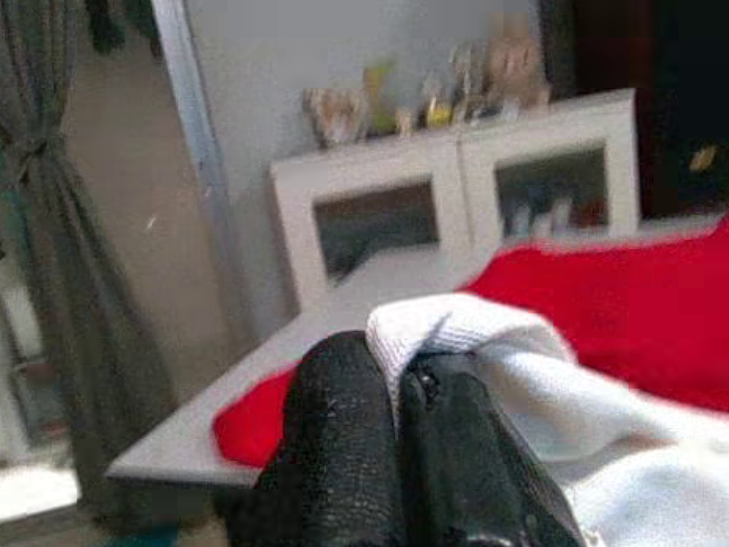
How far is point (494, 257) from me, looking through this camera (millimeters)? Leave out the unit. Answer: 885
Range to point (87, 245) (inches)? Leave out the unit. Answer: 51.1
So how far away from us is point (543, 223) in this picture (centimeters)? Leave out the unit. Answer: 135.6
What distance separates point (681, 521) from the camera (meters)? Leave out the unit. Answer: 0.095
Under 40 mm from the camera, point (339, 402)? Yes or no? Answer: No
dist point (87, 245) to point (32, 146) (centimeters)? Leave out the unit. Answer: 22.5
